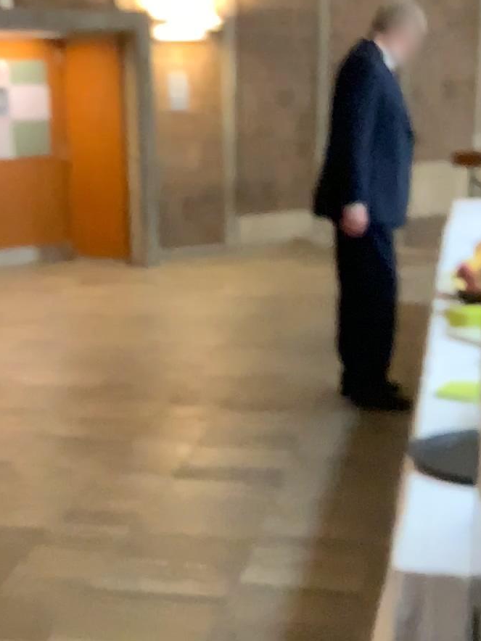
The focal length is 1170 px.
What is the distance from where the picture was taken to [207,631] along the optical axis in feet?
11.0

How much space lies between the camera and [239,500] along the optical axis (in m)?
4.45

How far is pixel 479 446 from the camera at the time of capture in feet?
5.49

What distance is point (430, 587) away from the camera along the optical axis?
77.9 inches

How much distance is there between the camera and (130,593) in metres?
3.62
